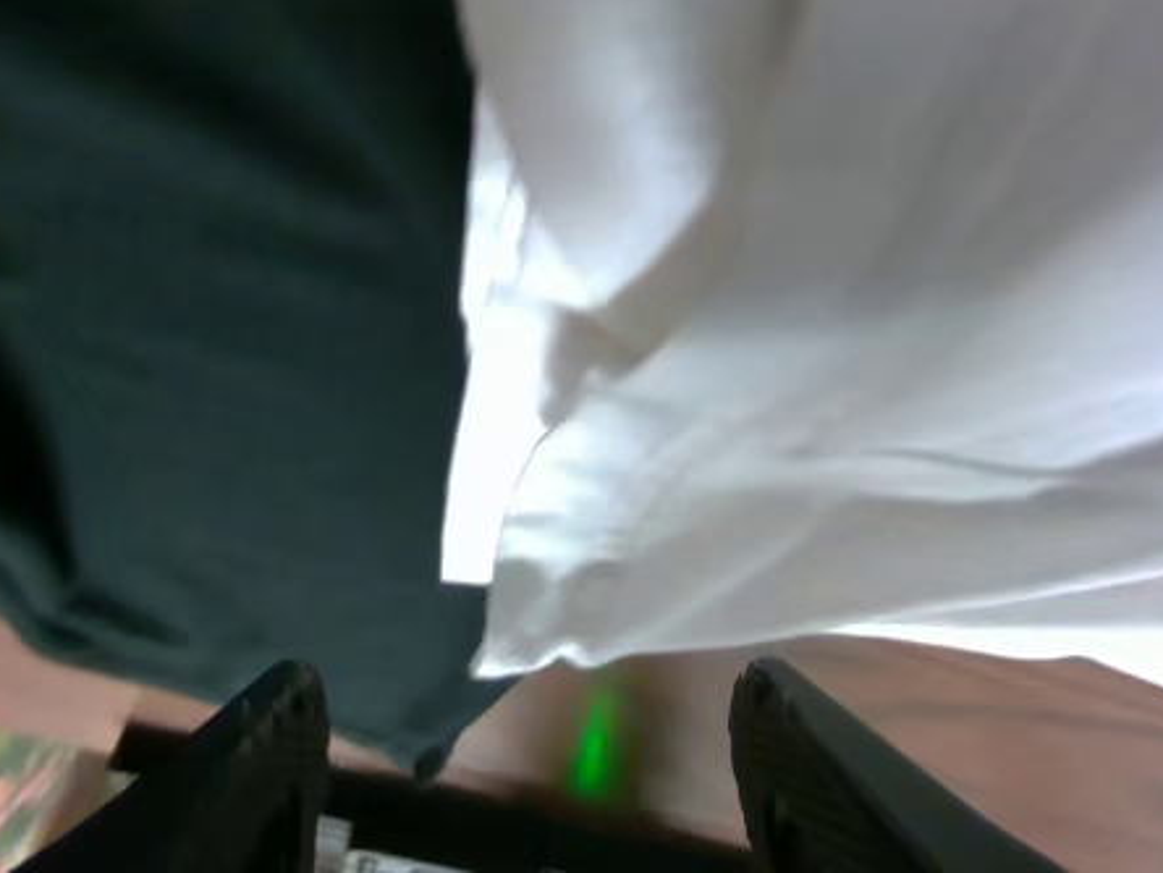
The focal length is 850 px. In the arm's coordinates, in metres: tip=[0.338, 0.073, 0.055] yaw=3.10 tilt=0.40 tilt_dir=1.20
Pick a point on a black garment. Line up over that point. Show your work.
Black garment: at (79, 150)
Going straight down, the gripper lands at: (582, 313)
Gap right in the image: about -0.077 m
Gap up in the image: about 0.024 m
Image right, in the arm's axes = (cos(yaw), sin(yaw)) = (cos(3.10), sin(3.10)) = (-0.999, 0.042)
Image up, in the arm's axes = (-sin(yaw), cos(yaw)) = (-0.042, -0.999)
Move = gap right * image right + gap up * image up = -0.077 * (-0.999, 0.042) + 0.024 * (-0.042, -0.999) = (0.076, -0.027) m
New position = tip + move = (0.338, 0.073) + (0.076, -0.027) = (0.414, 0.046) m
Length of the move = sqrt(0.076^2 + (-0.027)^2) = 0.081 m
Lined up before moving (within 0.02 m)? 0.081 >= 0.02, so no
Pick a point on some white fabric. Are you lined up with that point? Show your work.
White fabric: at (918, 239)
Going straight down, the gripper lands at: (582, 313)
Gap right in the image: about 0.048 m
Gap up in the image: about 0.018 m
Image right, in the arm's axes = (cos(yaw), sin(yaw)) = (cos(3.10), sin(3.10)) = (-0.999, 0.042)
Image up, in the arm's axes = (-sin(yaw), cos(yaw)) = (-0.042, -0.999)
Move = gap right * image right + gap up * image up = 0.048 * (-0.999, 0.042) + 0.018 * (-0.042, -0.999) = (-0.049, -0.016) m
New position = tip + move = (0.338, 0.073) + (-0.049, -0.016) = (0.289, 0.057) m
Length of the move = sqrt((-0.049)^2 + (-0.016)^2) = 0.052 m
Lined up (within 0.02 m)? 0.052 >= 0.02, so no
